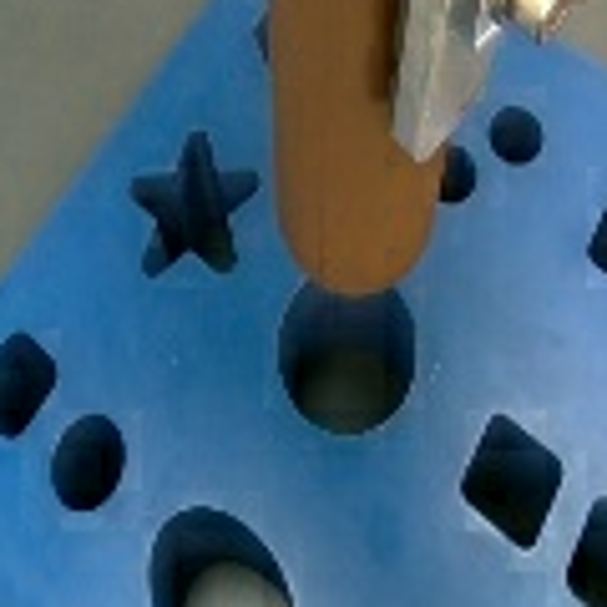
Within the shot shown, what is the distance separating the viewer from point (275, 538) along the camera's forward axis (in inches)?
9.11

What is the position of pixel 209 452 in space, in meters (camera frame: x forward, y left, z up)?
(0.241, 0.028, -0.033)

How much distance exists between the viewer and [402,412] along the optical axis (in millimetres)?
242

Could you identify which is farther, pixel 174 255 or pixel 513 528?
pixel 174 255

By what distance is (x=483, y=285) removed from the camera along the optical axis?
0.254m

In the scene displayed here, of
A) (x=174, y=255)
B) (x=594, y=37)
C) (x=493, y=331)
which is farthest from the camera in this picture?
(x=594, y=37)

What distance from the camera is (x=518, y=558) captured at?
0.225 m

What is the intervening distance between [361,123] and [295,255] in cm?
4.8

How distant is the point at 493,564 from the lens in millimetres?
225

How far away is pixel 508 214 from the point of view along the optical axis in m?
0.261

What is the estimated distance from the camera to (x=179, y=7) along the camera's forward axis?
1.211 feet

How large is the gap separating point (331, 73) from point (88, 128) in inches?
8.90

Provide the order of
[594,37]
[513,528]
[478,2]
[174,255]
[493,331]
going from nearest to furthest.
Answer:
[478,2] → [493,331] → [513,528] → [174,255] → [594,37]

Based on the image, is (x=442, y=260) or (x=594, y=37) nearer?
(x=442, y=260)

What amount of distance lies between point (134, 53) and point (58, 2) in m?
0.049

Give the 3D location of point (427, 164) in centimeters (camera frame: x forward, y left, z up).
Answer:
(17.4, -2.7, 2.3)

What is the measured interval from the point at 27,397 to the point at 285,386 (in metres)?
0.090

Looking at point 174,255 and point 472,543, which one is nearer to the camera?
point 472,543

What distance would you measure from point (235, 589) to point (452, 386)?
9.2 centimetres

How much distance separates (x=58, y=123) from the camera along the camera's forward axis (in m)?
0.351

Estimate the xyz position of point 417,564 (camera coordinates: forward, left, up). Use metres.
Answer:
(0.227, -0.031, -0.053)

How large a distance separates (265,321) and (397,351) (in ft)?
0.169

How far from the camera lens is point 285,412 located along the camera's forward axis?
0.800 ft
